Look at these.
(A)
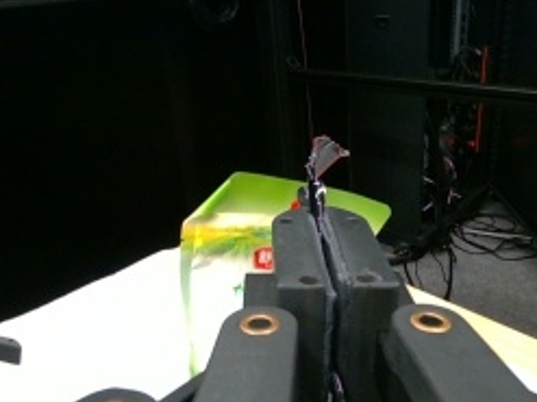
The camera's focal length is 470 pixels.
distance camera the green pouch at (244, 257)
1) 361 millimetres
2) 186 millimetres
1) 361 millimetres
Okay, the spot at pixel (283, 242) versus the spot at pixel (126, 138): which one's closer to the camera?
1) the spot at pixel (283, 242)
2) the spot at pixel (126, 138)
1) the spot at pixel (283, 242)
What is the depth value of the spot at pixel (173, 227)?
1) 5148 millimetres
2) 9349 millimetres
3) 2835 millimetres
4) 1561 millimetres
4) 1561 millimetres
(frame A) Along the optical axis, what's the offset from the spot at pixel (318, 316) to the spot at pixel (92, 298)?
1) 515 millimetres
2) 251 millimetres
1) 515 millimetres
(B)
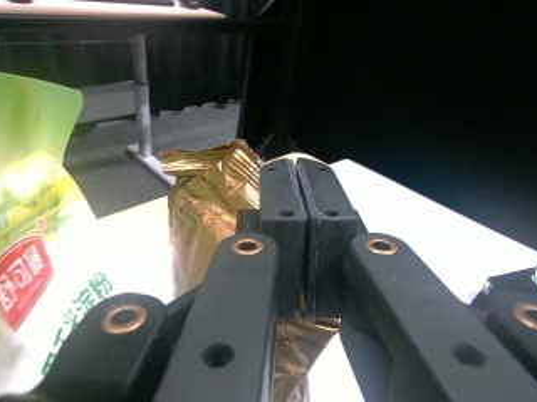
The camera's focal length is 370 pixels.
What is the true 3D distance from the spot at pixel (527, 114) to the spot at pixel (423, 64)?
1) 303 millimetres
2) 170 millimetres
1) 303 millimetres
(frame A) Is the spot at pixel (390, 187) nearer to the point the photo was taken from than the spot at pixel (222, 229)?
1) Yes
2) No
2) No
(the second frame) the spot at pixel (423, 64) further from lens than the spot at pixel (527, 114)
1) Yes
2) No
1) Yes
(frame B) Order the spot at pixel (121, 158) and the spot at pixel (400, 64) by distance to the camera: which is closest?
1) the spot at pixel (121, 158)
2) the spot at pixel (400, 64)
2) the spot at pixel (400, 64)
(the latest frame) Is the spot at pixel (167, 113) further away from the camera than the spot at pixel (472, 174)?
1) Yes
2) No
1) Yes
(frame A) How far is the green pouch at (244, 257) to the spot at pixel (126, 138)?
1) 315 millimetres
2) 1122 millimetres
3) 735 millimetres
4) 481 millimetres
2) 1122 millimetres
